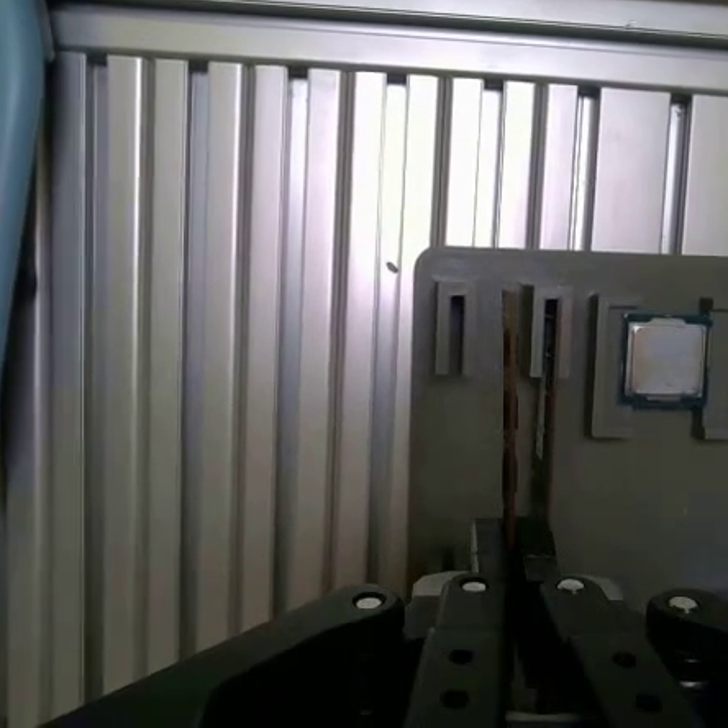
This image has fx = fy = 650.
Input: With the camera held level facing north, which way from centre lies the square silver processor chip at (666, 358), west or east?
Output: east
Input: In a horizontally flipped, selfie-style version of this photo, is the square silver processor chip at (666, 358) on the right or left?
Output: left
